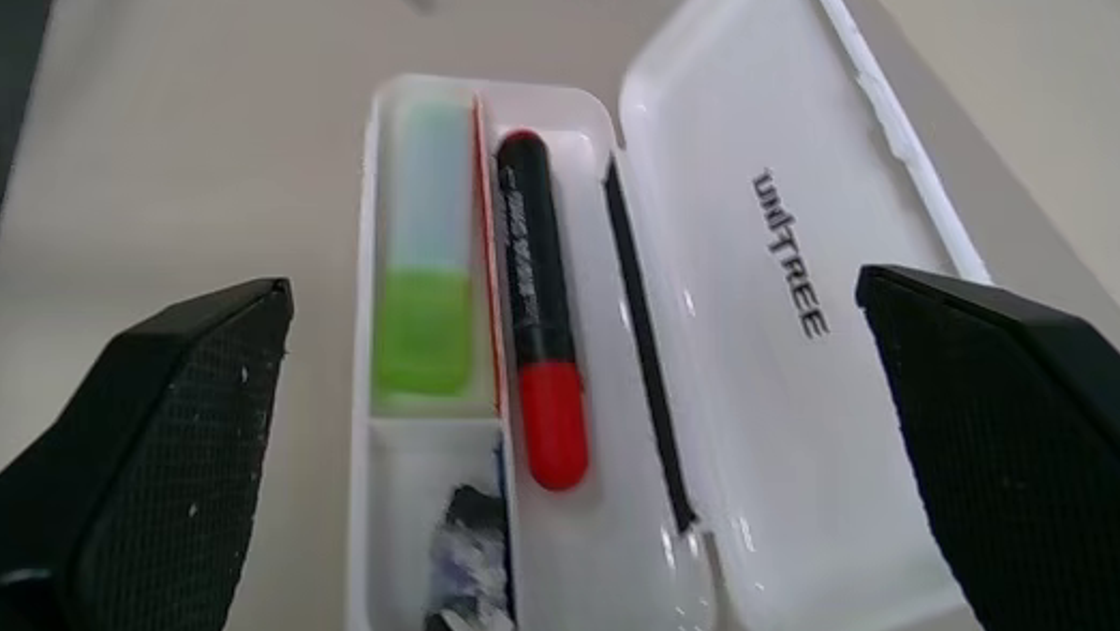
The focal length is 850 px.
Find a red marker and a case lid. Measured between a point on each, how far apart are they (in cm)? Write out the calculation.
Red marker: at (546, 348), depth: about 25.2 cm
Case lid: at (777, 172), depth: about 23.3 cm
Offset across the image: about 8.1 cm
Depth offset = 25.2 - 23.3 = 1.9 cm
Straight-line distance = sqrt(offset across the image^2 + depth offset^2) = sqrt(8.1^2 + 1.9^2) = 8.3 cm
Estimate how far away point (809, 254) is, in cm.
21.9
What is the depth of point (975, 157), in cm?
36.6
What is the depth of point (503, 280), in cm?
27.7
